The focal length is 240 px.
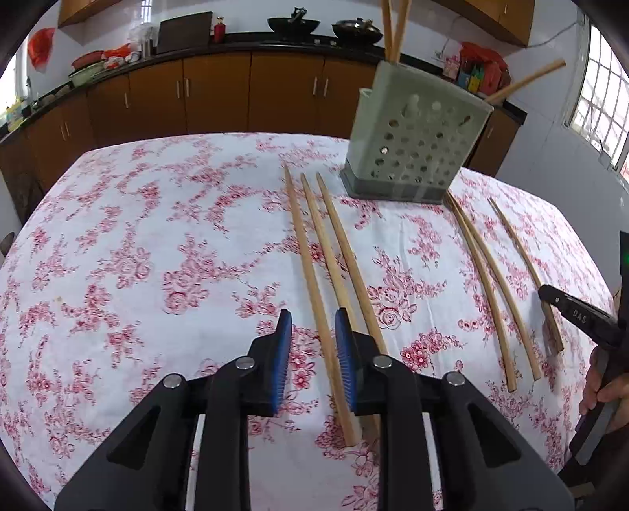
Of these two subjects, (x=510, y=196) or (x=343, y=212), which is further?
(x=510, y=196)

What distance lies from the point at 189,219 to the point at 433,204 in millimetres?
263

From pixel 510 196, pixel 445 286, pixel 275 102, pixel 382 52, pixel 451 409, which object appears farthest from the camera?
pixel 382 52

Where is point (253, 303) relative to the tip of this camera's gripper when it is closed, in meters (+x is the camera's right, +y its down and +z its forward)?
(-0.038, -0.004, 0.020)

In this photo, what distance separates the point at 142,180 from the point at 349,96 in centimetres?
123.2

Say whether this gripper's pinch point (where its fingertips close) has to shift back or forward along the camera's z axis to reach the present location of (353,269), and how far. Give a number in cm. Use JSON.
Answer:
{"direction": "forward", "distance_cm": 4.5}

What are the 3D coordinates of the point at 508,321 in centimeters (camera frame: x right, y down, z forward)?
(18.1, 6.2, 16.5)

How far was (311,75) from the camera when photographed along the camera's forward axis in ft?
3.254

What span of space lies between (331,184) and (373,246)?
0.300 ft

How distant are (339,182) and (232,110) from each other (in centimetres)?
119.3

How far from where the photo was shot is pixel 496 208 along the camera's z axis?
300 mm

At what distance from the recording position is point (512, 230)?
265 mm

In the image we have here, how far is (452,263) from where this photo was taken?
0.655 feet

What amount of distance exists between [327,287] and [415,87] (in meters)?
0.174

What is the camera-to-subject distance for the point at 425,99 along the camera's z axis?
0.157 m

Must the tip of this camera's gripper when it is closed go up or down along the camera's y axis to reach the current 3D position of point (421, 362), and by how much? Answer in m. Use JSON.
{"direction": "down", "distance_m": 0.035}

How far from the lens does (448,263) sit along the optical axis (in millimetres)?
199

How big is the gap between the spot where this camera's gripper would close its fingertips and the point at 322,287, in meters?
0.039

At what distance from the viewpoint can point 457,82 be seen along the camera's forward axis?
1.270 metres

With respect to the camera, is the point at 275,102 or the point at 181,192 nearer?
the point at 181,192

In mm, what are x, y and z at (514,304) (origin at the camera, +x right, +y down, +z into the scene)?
(197, 49, 174)

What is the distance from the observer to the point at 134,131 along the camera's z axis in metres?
1.035

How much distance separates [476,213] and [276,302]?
0.939 ft

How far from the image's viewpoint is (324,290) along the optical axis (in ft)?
0.542

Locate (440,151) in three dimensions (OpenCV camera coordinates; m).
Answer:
(0.128, -0.105, 0.204)

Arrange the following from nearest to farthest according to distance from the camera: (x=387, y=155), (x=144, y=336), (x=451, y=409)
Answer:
(x=451, y=409) < (x=144, y=336) < (x=387, y=155)

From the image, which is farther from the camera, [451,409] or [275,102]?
[275,102]
